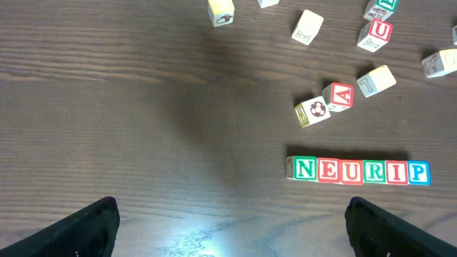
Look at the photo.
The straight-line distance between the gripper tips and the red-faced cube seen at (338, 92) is 26.7 centimetres.
